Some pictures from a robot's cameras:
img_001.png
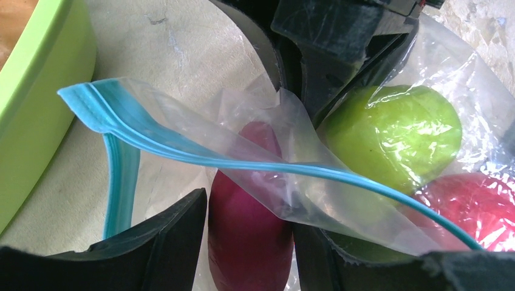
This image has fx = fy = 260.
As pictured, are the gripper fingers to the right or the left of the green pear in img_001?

left

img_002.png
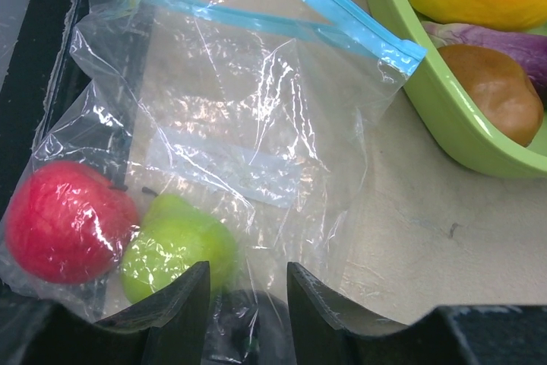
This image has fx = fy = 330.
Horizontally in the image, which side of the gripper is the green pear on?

left

